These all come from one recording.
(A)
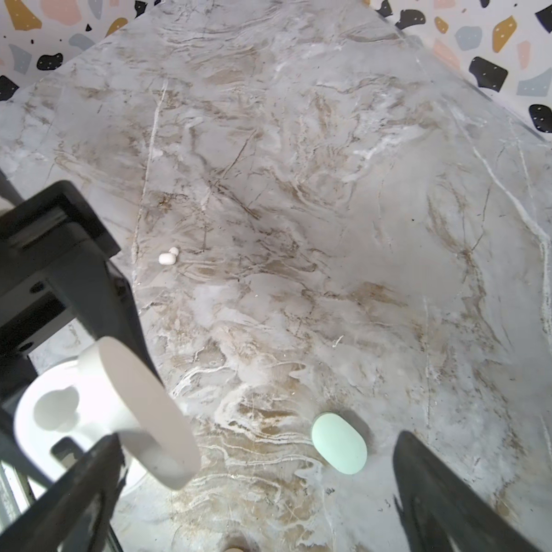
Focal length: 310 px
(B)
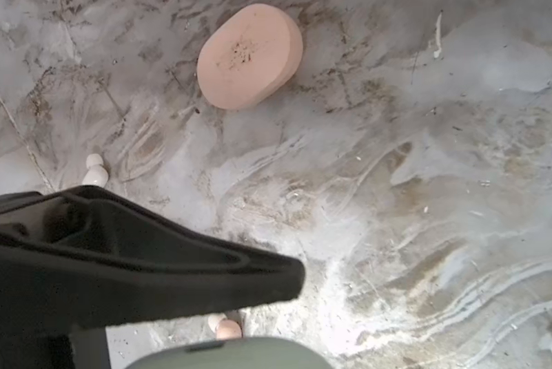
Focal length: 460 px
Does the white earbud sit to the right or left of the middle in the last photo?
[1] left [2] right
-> [1]
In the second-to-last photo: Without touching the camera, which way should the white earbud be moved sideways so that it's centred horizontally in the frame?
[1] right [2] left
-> [1]
